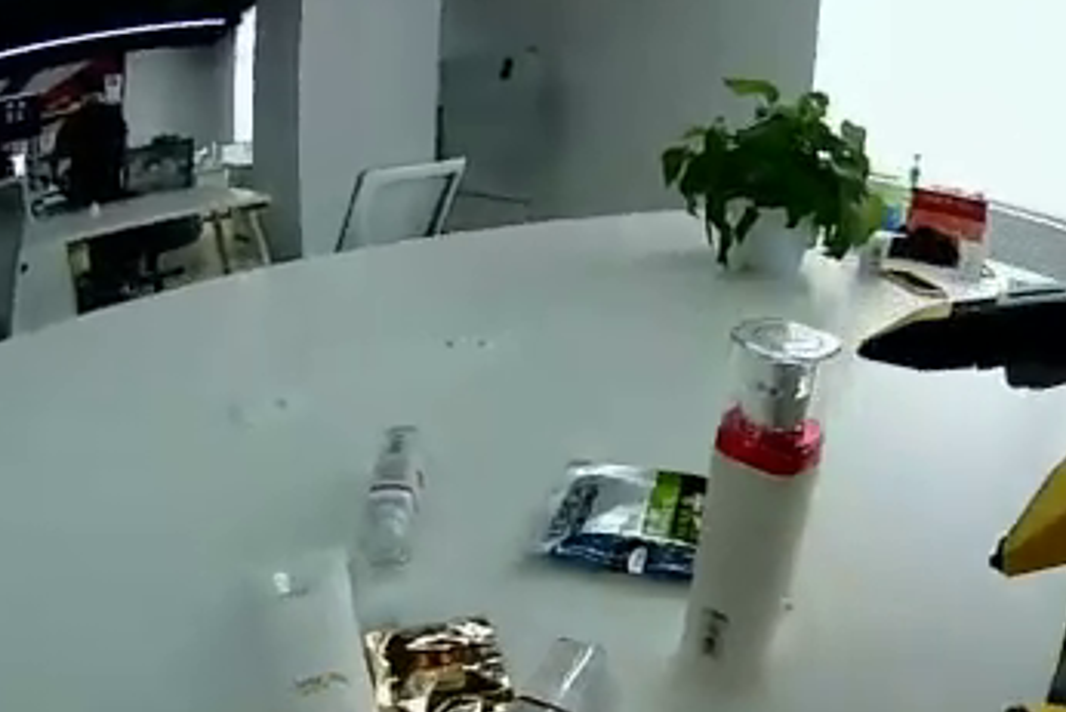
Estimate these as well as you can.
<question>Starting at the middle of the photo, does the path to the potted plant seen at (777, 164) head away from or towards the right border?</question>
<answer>towards</answer>
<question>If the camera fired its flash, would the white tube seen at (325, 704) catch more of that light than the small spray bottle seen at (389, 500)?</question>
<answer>yes</answer>
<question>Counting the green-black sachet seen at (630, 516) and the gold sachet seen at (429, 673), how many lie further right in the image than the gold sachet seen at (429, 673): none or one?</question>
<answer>one</answer>
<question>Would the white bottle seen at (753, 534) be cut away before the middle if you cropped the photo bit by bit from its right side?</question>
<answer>yes</answer>
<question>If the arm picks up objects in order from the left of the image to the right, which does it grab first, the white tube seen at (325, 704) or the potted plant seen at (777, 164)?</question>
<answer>the white tube</answer>
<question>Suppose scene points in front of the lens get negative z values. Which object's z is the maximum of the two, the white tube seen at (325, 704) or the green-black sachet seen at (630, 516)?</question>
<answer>the white tube</answer>
